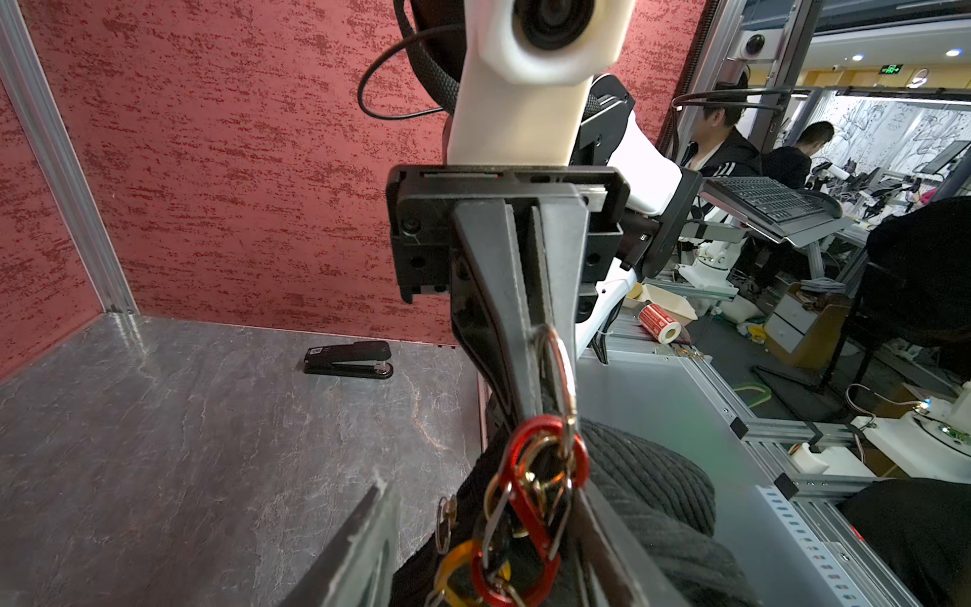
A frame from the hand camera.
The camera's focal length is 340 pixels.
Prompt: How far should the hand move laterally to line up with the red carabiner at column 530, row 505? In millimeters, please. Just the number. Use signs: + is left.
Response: -12

